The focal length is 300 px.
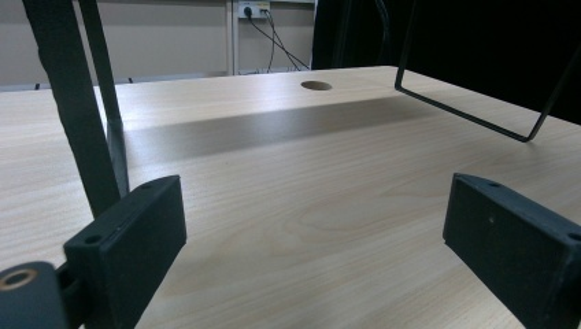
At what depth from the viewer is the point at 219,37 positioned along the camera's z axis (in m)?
1.23

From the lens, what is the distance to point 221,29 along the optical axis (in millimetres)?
1221

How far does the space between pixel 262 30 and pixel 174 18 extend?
365mm

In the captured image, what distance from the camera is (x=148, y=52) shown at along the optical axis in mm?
1134

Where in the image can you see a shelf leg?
[103,137]

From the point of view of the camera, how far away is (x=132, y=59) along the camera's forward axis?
3.670 feet

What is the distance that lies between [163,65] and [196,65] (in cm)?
12.9

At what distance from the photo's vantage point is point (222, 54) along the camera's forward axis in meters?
1.27

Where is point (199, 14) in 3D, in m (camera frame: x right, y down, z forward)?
(-0.357, -0.589, 1.156)

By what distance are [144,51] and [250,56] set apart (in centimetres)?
43.1

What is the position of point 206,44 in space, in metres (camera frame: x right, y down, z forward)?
(-0.347, -0.496, 1.219)

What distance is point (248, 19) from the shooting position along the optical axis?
1.26 metres

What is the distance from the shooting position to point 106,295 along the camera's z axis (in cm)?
5.6

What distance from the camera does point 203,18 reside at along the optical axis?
3.836 ft
